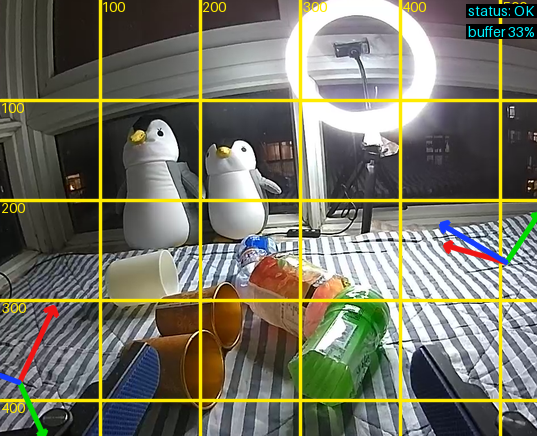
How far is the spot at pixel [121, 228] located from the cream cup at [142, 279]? About 0.475 m.
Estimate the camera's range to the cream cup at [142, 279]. About 0.478 m.
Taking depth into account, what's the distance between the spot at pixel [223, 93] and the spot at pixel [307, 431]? About 0.690 m.
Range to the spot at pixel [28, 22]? About 0.689 m.
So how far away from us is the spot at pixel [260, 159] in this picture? About 0.807 m.
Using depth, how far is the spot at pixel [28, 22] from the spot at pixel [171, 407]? About 1.025 m.
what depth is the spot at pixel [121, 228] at About 0.896 m.
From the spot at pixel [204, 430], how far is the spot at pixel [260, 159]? About 0.634 m.
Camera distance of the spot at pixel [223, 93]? About 0.748 m.
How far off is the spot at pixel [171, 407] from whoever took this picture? About 0.292 m.
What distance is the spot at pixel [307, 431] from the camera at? About 0.254 m.
